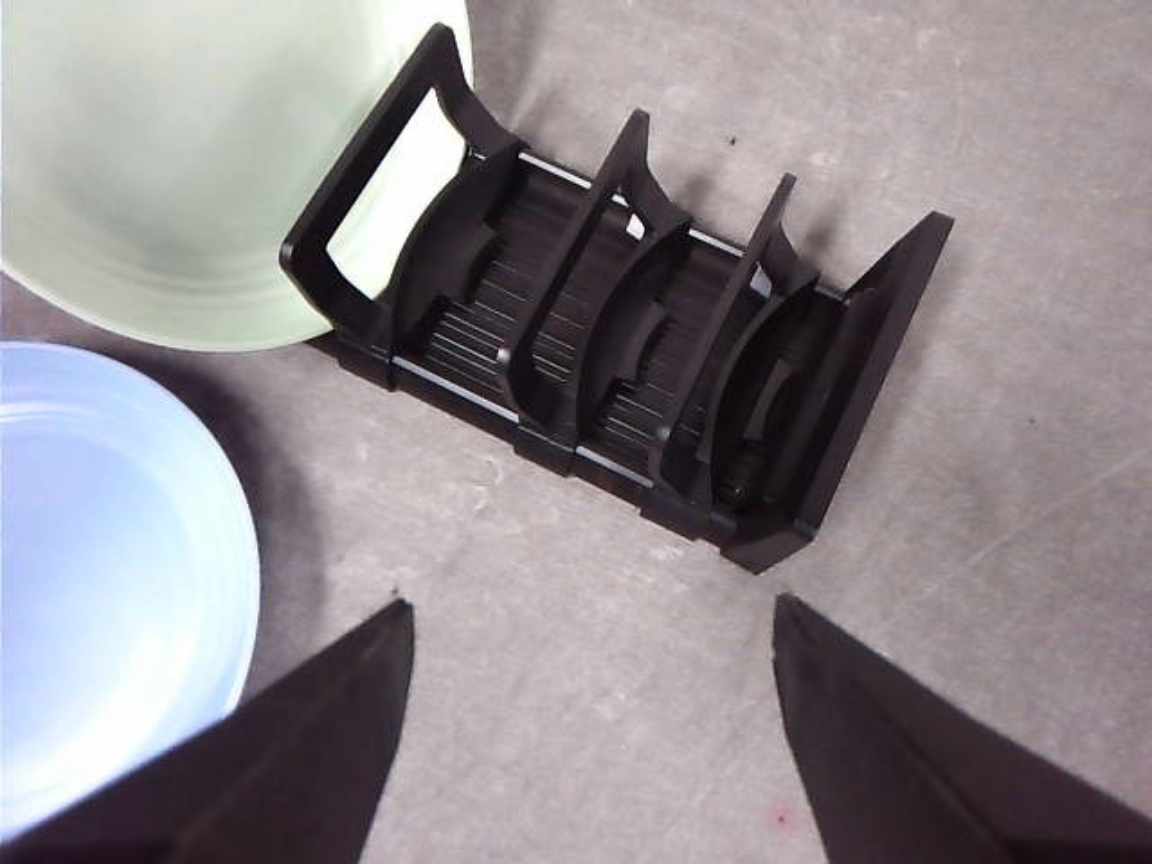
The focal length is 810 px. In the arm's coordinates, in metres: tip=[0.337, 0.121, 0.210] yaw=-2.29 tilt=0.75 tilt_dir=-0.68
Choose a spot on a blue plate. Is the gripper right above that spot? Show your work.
Blue plate: pixel (90, 576)
Spot straight below the gripper: (605, 699)
Offset right in the image ≈ -0.187 m
Offset up in the image ≈ 0.040 m
Image right, in the arm's axes = (cos(yaw), sin(yaw)) = (cos(-2.29), sin(-2.29)) = (-0.659, -0.752)
Image up, in the arm's axes = (-sin(yaw), cos(yaw)) = (0.752, -0.659)
Move = offset right × image right + offset up × image up = -0.187 × (-0.659, -0.752) + 0.040 × (0.752, -0.659) = (0.153, 0.114) m
New position = tip + move = (0.337, 0.121) + (0.153, 0.114) = (0.490, 0.235) m
Distance to move = √(0.153² + 0.114²) = 0.191 m
Lined up (within 0.02 m)? 0.191 ≥ 0.02, so no
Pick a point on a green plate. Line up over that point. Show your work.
Green plate: pixel (180, 164)
Spot straight below the gripper: (605, 699)
Offset right in the image ≈ -0.145 m
Offset up in the image ≈ 0.169 m
Image right, in the arm's axes = (cos(yaw), sin(yaw)) = (cos(-2.29), sin(-2.29)) = (-0.659, -0.752)
Image up, in the arm's axes = (-sin(yaw), cos(yaw)) = (0.752, -0.659)
Move = offset right × image right + offset up × image up = -0.145 × (-0.659, -0.752) + 0.169 × (0.752, -0.659) = (0.223, -0.002) m
New position = tip + move = (0.337, 0.121) + (0.223, -0.002) = (0.560, 0.119) m
Distance to move = √(0.223² + (-0.002)²) = 0.223 m
Lined up already (within 0.02 m)? 0.223 ≥ 0.02, so no
